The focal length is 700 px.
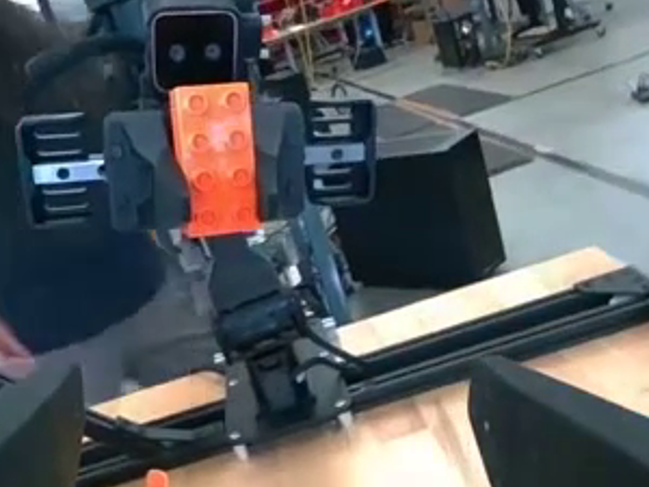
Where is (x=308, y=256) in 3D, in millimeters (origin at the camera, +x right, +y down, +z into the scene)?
(-58, 40, 2116)

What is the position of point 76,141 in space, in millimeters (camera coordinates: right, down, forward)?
(-139, -57, 375)

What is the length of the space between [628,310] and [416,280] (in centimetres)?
205.5

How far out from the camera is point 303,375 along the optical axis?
69.9cm

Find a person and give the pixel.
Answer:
(1, 165)

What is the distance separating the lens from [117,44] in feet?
1.438

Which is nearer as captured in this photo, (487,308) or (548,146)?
(487,308)

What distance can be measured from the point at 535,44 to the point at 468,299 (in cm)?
595.6

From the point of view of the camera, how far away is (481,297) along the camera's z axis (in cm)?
83.4

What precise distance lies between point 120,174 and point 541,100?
517.0 cm

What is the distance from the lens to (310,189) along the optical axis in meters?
0.419

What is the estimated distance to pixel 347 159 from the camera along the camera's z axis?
419 mm

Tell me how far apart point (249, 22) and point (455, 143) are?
7.329ft

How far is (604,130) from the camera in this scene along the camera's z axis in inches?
162.98

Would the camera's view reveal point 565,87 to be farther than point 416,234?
Yes

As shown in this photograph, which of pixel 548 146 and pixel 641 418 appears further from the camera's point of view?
pixel 548 146

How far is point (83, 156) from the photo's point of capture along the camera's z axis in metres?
0.377

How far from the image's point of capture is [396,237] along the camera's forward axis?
8.975 feet
